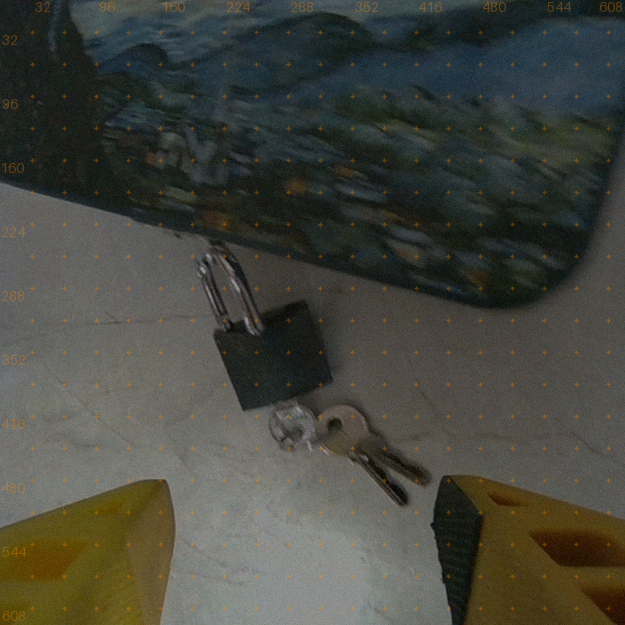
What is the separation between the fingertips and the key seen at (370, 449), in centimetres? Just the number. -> 8.0
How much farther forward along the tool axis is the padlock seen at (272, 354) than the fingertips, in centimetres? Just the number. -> 7.2
